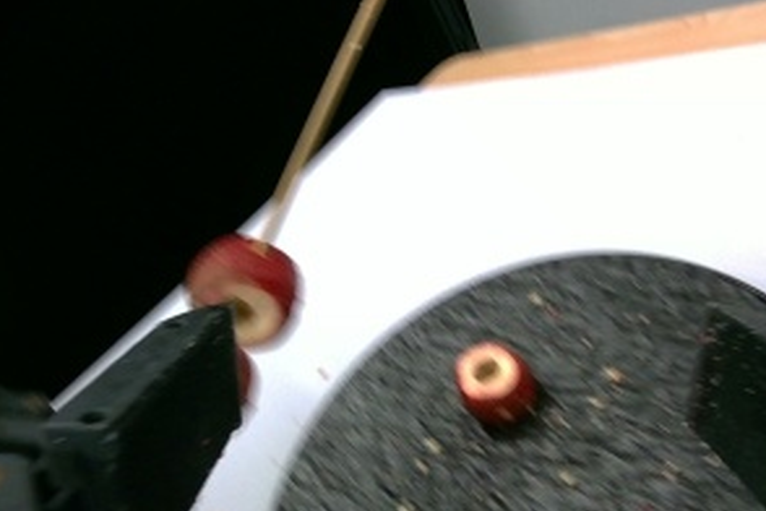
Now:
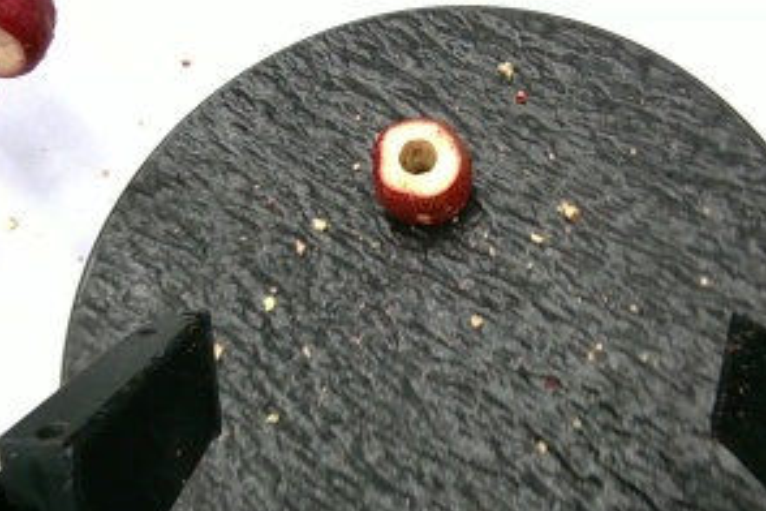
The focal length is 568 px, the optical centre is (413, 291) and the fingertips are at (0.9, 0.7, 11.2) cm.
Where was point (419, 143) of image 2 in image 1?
[484, 360]
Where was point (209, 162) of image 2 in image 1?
[348, 428]
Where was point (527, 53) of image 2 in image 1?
[549, 286]
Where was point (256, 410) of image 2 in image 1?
out of view
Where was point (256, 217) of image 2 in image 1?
[386, 456]
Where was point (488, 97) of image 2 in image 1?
[530, 322]
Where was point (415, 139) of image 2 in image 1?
[480, 358]
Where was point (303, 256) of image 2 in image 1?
[427, 475]
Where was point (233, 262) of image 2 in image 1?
[376, 494]
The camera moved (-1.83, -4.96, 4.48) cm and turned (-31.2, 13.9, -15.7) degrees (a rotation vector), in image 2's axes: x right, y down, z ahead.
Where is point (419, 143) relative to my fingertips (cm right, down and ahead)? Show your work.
Same point in image 1: (484, 360)
Lens distortion: small
Corrected for the turn = (484, 360) rotated by (31.2, -13.9, 15.7) degrees = (367, 36)
Disparity in y = 36 - 143 = -107 px
Pixels from centre = 36 - 291 = -255 px
Depth = (focal length × move down - pixels from centre × move ahead) / disparity = (568 × (-4.96) - (-255) × 4.48) / (-107) = (-2817.28 - (-1142.4)) / (-107) = -1674.88 / (-107) = 15.7 cm
Right of the camera = (x - centre x) × depth / focal length = (419 - 413) × 15.7 / 568 = 0.2 cm
Down from the camera = (y - centre y) × depth / focal length = (143 - 291) × 15.7 / 568 = -4.1 cm
Offset = (right, down, depth) - fingertips = (0.2, -4.1, 15.7) - (0.9, 0.7, 11.2) = (-0.7, -4.8, 4.5) cm
Between the fingers? no
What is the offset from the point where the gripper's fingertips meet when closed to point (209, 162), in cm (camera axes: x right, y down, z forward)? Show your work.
Same point in image 1: (348, 428)
Lens distortion: small
Corrected for the turn = (348, 428) rotated by (31.2, -13.9, 15.7) degrees = (202, 65)
Disparity in y = 65 - 162 = -97 px
Pixels from centre = 65 - 291 = -226 px
Depth = (focal length × move down - pixels from centre × move ahead) / disparity = (568 × (-4.96) - (-226) × 4.48) / (-97) = (-2817.28 - (-1012.48)) / (-97) = -1804.8 / (-97) = 18.6 cm
Right of the camera = (x - centre x) × depth / focal length = (209 - 413) × 18.6 / 568 = -6.7 cm
Down from the camera = (y - centre y) × depth / focal length = (162 - 291) × 18.6 / 568 = -4.2 cm
Offset = (right, down, depth) - fingertips = (-6.7, -4.2, 18.6) - (0.9, 0.7, 11.2) = (-7.6, -4.9, 7.4) cm
Between the fingers? no
